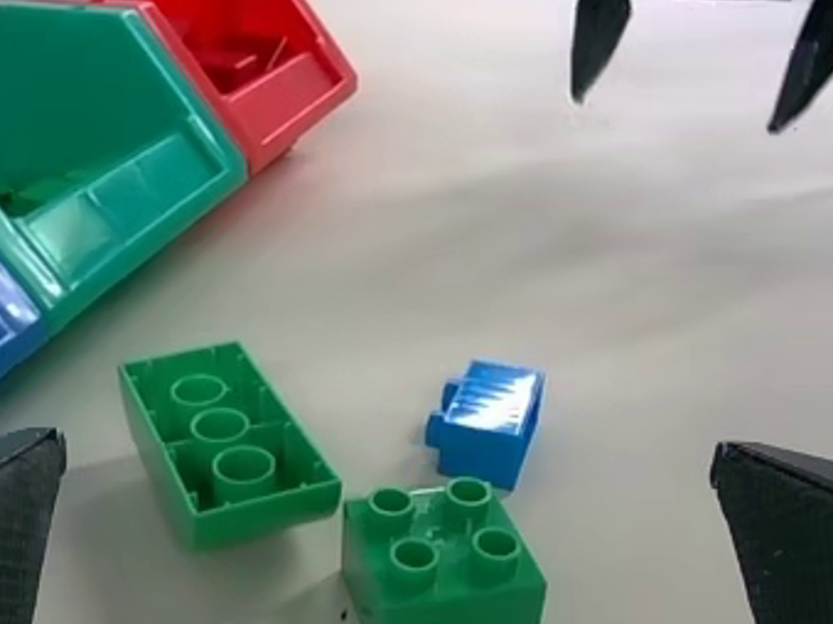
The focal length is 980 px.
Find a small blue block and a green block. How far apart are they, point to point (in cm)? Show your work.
Small blue block: at (482, 428), depth: about 22.8 cm
Green block: at (237, 470), depth: about 20.9 cm
Gap in the image plane: about 5.7 cm
Depth gap = 22.8 - 20.9 = 1.9 cm
Distance = sqrt(gap in the image plane^2 + depth gap^2) = sqrt(5.7^2 + 1.9^2) = 6.0 cm
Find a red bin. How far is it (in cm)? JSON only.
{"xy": [232, 15], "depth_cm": 43.5}
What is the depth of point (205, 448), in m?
0.211
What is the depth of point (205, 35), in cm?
43.9
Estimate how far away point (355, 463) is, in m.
0.241
